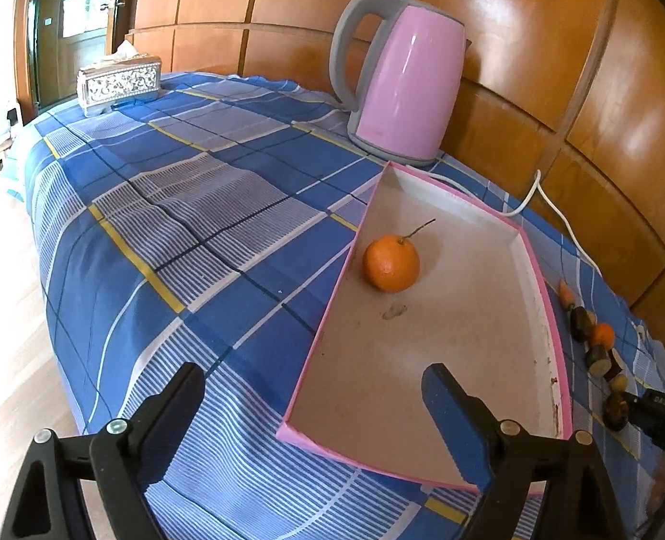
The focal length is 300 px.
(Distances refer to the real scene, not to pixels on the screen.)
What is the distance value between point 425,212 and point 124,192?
30.0 centimetres

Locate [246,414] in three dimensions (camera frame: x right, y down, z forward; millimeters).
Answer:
(-42, 71, 129)

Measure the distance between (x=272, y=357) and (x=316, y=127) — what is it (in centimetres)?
37.3

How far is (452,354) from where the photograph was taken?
0.180 metres

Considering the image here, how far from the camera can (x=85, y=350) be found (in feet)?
0.491

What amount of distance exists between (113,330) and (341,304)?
0.489 ft

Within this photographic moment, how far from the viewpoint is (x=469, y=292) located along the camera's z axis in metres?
0.228

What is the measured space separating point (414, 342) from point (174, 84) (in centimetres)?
72.4

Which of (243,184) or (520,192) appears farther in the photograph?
(520,192)

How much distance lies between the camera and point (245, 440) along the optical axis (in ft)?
0.400

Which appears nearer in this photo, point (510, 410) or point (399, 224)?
point (510, 410)

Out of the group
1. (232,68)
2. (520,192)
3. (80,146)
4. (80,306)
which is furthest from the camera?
(232,68)

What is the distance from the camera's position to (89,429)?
0.442 feet

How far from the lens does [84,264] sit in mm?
164

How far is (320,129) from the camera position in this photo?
0.406 m

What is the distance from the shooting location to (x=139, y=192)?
8.56 inches

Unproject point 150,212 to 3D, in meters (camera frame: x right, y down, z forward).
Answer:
(-0.145, -0.048, 0.201)
